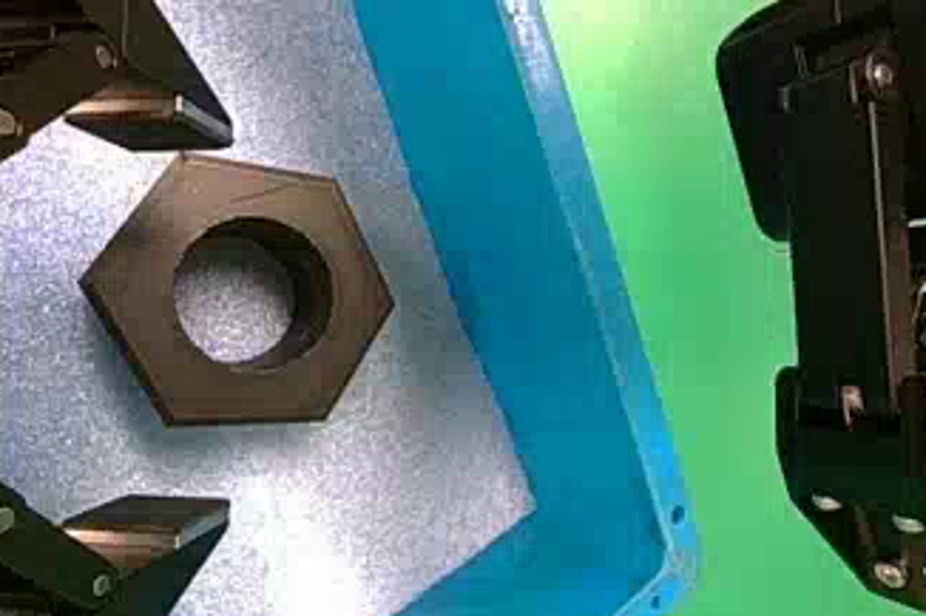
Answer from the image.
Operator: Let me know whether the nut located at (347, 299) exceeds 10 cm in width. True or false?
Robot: False.
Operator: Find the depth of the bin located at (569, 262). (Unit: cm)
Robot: 23.5 cm.
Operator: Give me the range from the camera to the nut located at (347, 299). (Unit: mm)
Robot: 220 mm.
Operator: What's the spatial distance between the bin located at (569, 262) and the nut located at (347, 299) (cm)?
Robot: 8.3 cm.
